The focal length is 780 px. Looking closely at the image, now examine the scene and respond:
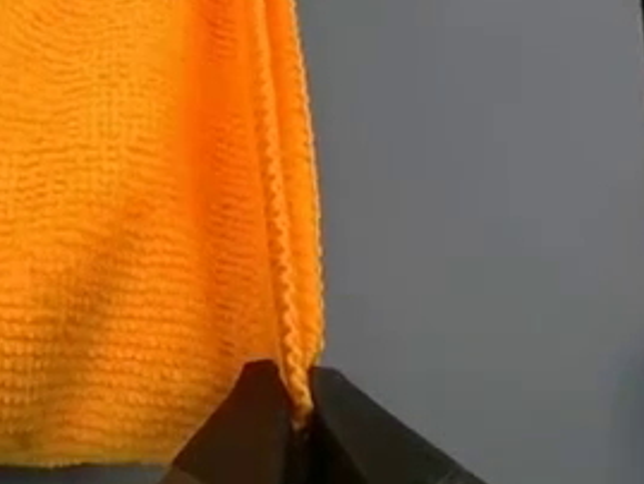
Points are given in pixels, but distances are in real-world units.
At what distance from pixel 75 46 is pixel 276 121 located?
0.114 feet

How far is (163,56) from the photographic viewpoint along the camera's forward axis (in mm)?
132

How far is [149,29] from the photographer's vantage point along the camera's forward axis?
132 mm

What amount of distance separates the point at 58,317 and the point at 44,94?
36 mm

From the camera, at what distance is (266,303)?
0.117m

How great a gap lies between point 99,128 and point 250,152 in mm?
25

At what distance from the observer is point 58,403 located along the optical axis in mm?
106

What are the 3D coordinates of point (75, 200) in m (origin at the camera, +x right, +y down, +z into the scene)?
(-0.038, -0.006, 0.115)

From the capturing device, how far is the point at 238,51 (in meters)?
0.135

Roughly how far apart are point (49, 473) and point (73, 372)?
16 millimetres

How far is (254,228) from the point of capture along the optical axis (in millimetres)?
122

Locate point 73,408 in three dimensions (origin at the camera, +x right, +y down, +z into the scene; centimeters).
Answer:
(-3.6, 2.4, 10.7)

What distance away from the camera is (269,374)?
0.338 ft

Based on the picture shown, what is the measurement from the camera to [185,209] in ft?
0.412

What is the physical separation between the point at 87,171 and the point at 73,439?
4.1cm

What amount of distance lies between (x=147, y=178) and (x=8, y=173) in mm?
22

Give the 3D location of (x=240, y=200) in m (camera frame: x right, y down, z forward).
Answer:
(-0.013, -0.007, 0.125)

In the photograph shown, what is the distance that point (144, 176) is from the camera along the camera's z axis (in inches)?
4.85
